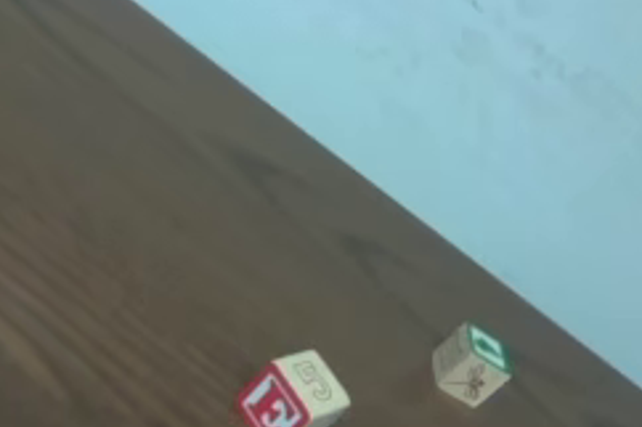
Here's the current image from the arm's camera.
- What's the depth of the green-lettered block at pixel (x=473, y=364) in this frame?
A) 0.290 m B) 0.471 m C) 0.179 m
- B
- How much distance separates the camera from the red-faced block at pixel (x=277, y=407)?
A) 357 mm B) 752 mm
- A
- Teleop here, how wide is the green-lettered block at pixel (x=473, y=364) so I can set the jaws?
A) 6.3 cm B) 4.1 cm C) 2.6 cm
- B
